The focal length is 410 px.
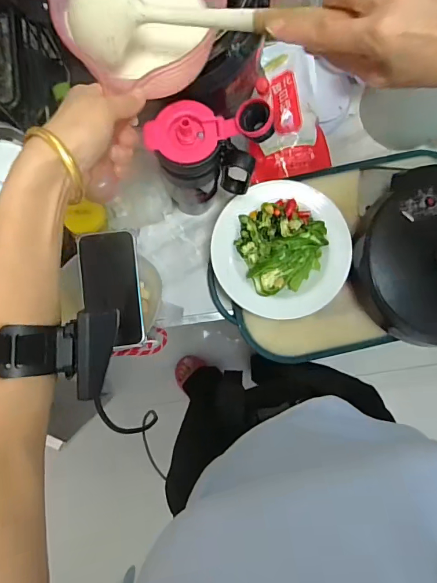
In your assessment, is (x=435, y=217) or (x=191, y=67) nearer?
(x=191, y=67)

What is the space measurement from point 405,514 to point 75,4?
1.549 ft

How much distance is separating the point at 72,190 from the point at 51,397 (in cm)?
15.8

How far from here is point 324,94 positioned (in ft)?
2.23

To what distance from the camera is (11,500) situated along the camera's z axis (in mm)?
251

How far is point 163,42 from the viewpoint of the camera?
48.6 cm

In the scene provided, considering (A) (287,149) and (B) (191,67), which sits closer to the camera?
(B) (191,67)

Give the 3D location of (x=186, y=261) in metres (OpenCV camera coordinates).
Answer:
(-0.053, -0.051, 0.696)

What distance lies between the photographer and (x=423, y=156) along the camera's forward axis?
0.72 m

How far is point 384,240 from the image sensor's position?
1.988 feet

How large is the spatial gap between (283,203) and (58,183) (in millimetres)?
410

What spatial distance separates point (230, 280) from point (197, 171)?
0.602 ft

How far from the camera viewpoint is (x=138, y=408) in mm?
1342

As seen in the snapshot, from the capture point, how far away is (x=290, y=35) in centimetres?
31.3

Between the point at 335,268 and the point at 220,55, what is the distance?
1.115ft

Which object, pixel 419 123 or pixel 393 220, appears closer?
pixel 393 220

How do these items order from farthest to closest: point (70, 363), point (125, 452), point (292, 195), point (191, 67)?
point (125, 452), point (292, 195), point (191, 67), point (70, 363)

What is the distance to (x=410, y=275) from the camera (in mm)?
600

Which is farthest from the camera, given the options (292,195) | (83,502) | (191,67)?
(83,502)

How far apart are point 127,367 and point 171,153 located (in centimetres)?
99.6

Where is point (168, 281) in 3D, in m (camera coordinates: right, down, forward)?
(-0.084, -0.016, 0.696)

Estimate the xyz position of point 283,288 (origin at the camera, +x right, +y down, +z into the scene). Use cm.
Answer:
(10.4, -0.5, 65.8)

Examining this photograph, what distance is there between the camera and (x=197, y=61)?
0.42m
